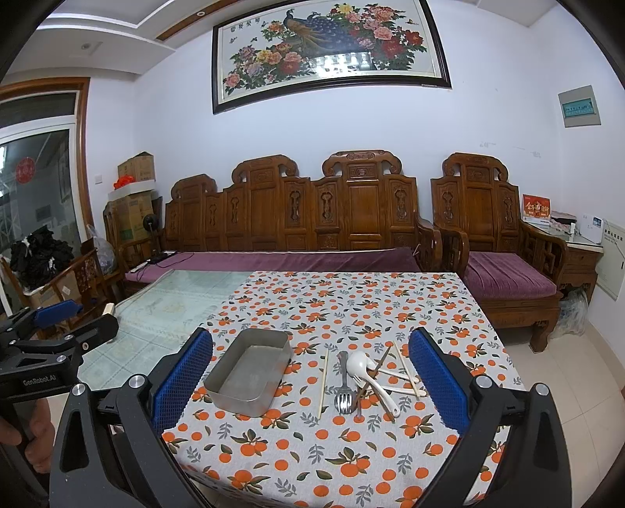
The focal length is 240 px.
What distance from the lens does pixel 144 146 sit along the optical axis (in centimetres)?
185.2

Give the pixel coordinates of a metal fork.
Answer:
(343,381)

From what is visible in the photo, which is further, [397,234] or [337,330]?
[397,234]

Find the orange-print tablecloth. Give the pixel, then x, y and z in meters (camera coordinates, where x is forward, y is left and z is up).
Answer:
(351, 305), at (0.710, -0.122, -0.124)

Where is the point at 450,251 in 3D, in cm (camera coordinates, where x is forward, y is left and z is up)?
(102.4, -67.1, 6.0)

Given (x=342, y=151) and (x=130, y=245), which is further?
(x=130, y=245)

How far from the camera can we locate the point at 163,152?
181.9 centimetres

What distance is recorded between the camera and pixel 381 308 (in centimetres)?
67.6

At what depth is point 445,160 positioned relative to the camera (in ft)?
4.260

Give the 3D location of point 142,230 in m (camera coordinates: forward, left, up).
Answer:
(1.755, 1.503, 0.296)

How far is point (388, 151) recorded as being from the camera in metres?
1.379

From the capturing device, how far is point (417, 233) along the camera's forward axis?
1395 millimetres

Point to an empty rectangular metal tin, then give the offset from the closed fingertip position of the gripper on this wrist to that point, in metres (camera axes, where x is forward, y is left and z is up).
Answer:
(250, 370), offset (0.355, 0.135, -0.198)

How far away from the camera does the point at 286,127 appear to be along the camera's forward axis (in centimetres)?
151.1

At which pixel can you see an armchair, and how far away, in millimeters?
(504,281), 846 millimeters

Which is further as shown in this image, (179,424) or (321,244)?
(321,244)

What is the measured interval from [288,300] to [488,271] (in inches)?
38.57

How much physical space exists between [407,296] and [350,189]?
3.210 ft

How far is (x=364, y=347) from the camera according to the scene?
20.84 inches

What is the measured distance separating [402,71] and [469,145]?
68.0 centimetres

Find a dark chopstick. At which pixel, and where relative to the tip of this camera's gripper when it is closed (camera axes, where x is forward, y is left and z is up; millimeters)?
[382,360], offset (344, -152, -171)

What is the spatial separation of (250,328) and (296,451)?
31.3 cm
